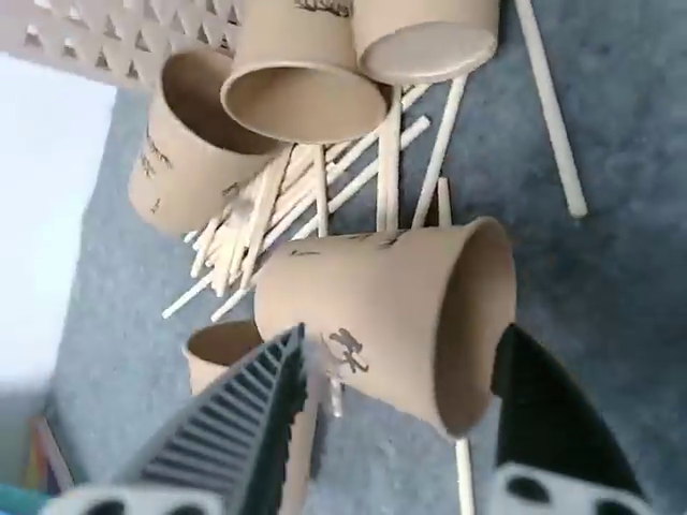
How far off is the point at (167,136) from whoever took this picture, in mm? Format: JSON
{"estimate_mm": 237}
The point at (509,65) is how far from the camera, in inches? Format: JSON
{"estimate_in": 8.2}
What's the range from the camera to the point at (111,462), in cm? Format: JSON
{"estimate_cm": 43.0}
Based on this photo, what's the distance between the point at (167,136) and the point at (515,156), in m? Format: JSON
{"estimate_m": 0.162}
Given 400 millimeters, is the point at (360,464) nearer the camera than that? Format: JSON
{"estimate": true}
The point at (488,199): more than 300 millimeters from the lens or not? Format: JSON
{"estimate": false}
